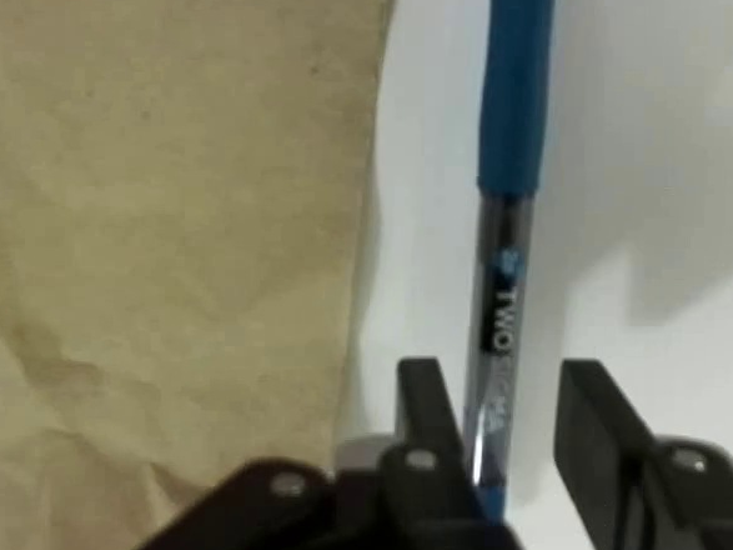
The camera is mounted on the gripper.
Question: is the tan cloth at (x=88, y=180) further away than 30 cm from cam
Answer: no

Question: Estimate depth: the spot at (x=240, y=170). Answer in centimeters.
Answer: 17.3 cm

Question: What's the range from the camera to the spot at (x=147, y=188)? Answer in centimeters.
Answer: 17.3 cm

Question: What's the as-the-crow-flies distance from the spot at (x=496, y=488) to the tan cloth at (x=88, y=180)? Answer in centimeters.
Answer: 10.5 cm

